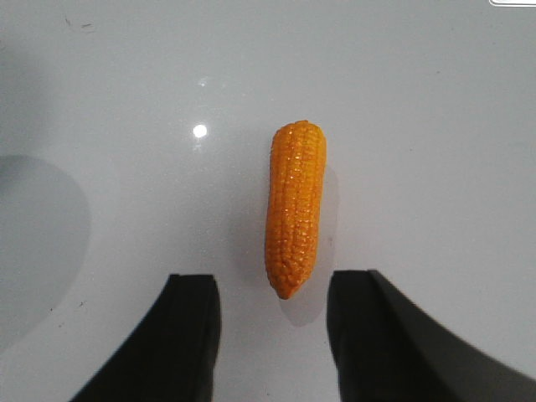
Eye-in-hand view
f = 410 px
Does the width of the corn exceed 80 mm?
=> No.
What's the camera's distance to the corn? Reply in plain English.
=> That's 313 mm.
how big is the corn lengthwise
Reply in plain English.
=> About 136 mm.
